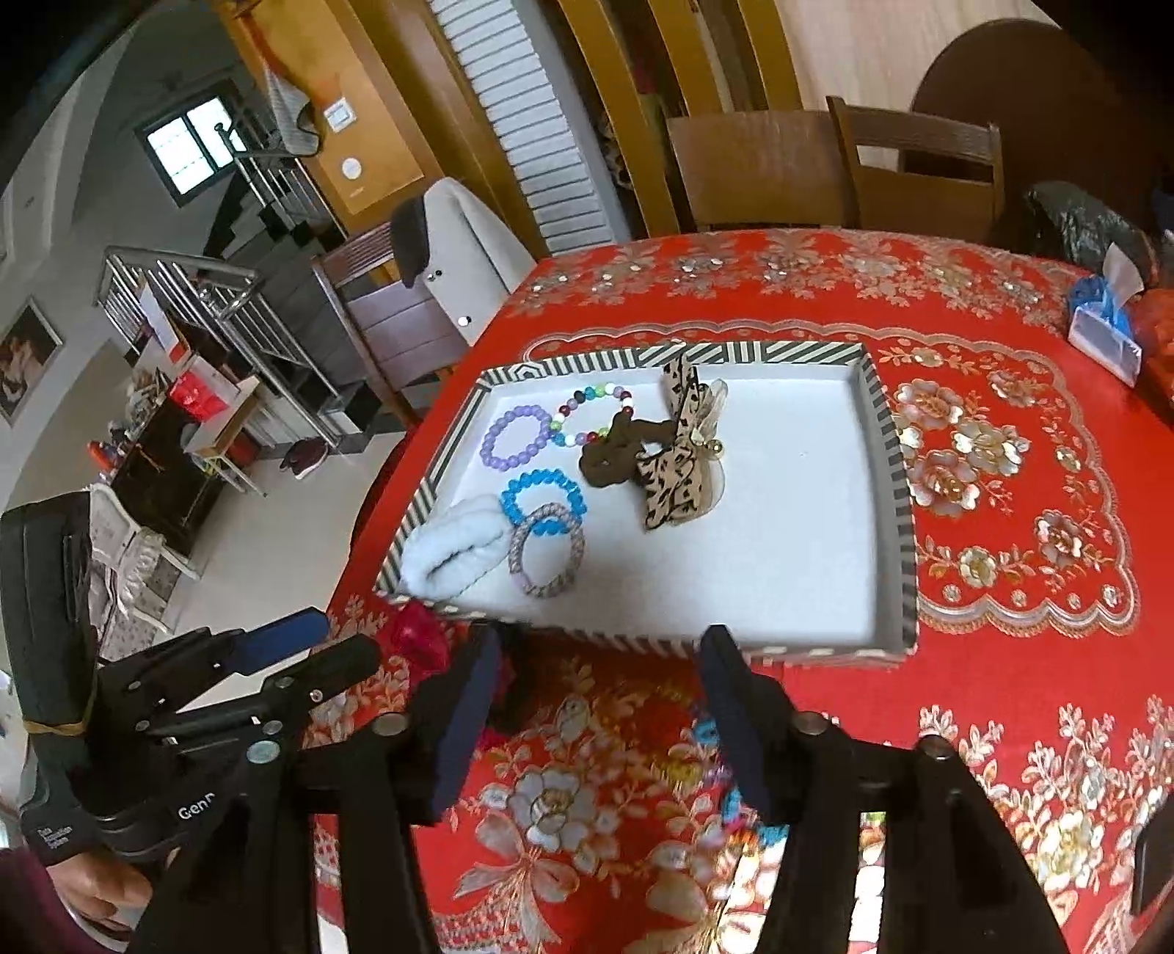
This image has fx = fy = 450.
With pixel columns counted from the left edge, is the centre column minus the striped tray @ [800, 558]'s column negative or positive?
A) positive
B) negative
B
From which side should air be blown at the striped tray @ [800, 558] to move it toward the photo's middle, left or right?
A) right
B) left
A
